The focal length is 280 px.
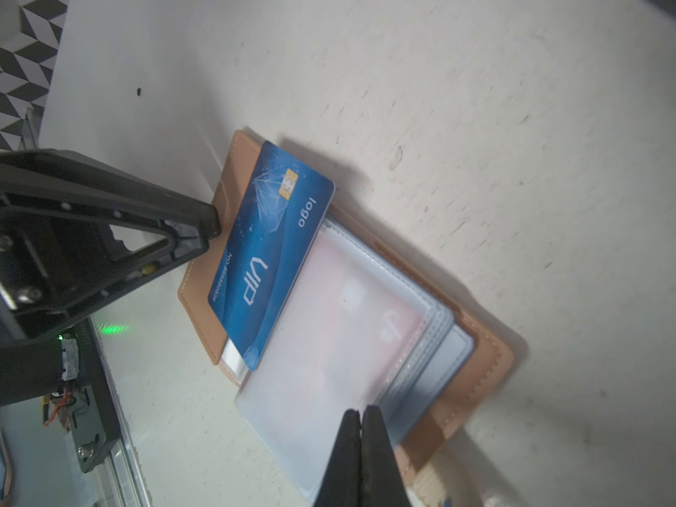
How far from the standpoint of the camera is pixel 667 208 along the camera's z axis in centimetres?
7.2

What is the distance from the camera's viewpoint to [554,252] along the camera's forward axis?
3.25 inches

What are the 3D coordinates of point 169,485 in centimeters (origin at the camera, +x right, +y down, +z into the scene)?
(-11.3, 14.4, 18.4)

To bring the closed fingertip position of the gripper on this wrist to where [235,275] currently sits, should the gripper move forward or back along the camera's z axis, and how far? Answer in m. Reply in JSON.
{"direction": "forward", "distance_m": 0.038}

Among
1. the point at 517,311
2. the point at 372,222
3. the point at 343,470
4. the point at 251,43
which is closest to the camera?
the point at 343,470

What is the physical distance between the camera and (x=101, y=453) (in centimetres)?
22.4

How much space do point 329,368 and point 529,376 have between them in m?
0.067

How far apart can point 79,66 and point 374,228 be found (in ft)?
1.158

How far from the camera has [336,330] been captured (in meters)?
0.110

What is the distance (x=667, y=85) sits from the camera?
0.073 metres

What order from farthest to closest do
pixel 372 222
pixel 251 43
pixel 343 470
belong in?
pixel 251 43
pixel 372 222
pixel 343 470

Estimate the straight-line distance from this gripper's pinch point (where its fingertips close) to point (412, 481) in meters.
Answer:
0.036

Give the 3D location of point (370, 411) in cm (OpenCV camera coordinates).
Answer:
(1.0, 4.6, 8.7)

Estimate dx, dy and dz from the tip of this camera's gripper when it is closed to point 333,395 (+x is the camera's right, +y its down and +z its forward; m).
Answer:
(-0.001, -0.001, 0.017)

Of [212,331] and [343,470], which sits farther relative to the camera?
[212,331]

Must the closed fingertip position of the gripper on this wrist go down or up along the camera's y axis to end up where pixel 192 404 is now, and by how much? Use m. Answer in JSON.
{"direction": "down", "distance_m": 0.034}

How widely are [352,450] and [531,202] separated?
8.3 cm

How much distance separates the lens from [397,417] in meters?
0.100

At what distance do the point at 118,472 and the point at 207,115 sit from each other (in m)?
0.267

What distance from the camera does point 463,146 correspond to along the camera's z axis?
0.095 metres

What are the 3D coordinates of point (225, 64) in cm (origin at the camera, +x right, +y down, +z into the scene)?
(-6.2, -9.8, 16.0)

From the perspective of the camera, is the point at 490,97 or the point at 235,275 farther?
the point at 235,275

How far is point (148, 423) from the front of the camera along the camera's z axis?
19.9cm

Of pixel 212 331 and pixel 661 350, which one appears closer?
pixel 661 350

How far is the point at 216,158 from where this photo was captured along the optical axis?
6.36 inches

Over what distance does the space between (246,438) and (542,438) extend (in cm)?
13.2

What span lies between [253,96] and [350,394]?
5.53 inches
